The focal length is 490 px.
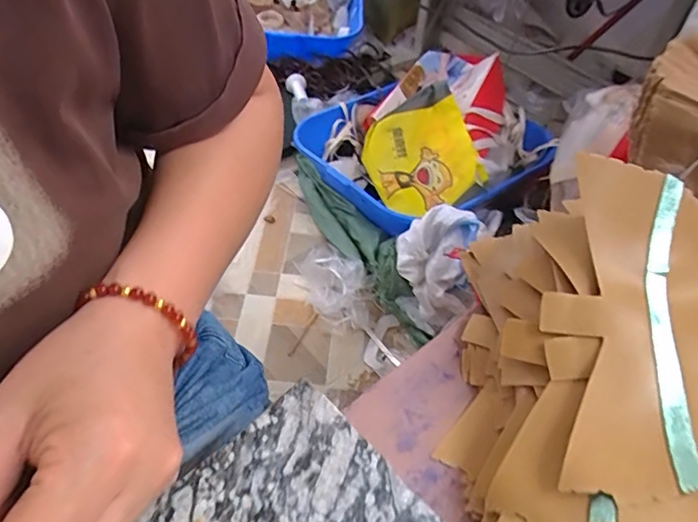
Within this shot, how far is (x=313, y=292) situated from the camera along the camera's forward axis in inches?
46.28

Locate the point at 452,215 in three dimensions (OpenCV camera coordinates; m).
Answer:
(0.197, -0.085, 0.927)

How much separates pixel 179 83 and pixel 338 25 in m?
1.704

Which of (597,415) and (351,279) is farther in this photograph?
(351,279)

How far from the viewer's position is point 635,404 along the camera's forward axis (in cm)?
22.0

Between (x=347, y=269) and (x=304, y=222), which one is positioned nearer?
(x=347, y=269)

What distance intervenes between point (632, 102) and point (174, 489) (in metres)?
1.001

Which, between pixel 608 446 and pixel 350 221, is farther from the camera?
pixel 350 221

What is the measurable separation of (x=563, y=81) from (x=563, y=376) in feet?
4.966

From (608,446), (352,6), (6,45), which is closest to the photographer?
(6,45)

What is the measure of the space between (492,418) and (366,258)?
0.931 m

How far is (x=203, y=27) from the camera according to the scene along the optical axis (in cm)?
25.2

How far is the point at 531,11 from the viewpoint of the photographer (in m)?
1.584

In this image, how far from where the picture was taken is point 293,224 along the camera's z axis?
4.393 feet

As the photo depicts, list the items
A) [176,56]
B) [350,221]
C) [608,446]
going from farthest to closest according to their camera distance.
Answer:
[350,221]
[176,56]
[608,446]

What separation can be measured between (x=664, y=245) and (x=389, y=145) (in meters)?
1.044

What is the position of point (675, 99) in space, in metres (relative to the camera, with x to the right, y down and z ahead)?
(0.224, -0.111, 0.334)

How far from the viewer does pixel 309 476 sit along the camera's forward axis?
0.241m

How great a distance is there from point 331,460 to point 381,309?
0.912m

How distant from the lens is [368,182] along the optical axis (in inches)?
52.32

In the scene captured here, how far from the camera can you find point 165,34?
23.6cm

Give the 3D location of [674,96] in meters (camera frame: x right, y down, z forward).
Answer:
(0.223, -0.112, 0.333)

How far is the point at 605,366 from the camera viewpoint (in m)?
0.232
